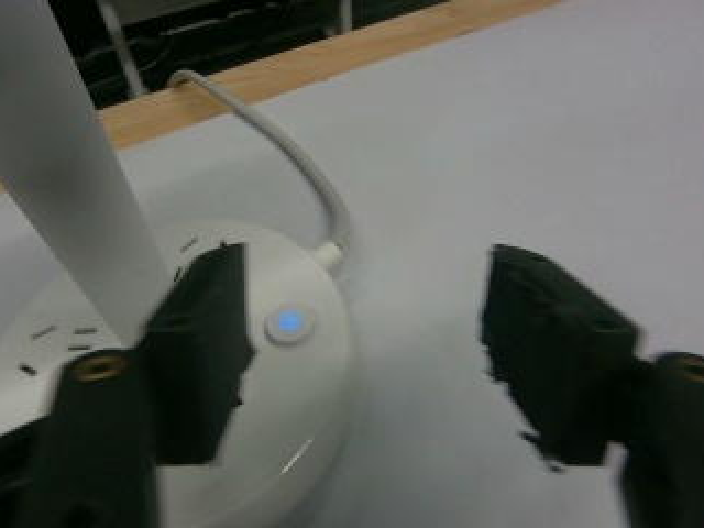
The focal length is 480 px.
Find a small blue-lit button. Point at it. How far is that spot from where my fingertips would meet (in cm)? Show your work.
Where the fingertips would meet: at (364, 296), depth ≈ 11.4 cm
Small blue-lit button: at (289, 322), depth ≈ 15.0 cm
Forward = object depth - fingertip depth = 15.0 - 11.4 = 3.6 cm
Right of the fingertips ≈ -2.0 cm
Down from the fingertips ≈ 1.1 cm
Distance = √(forward² + right² + down²) = √(3.6² + (-2.0)² + 1.1²) = 4.3 cm
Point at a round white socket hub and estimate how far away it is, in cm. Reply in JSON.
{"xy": [287, 432], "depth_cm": 12.8}
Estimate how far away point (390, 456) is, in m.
0.150
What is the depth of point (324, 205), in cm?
23.2
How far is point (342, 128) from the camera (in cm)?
27.4
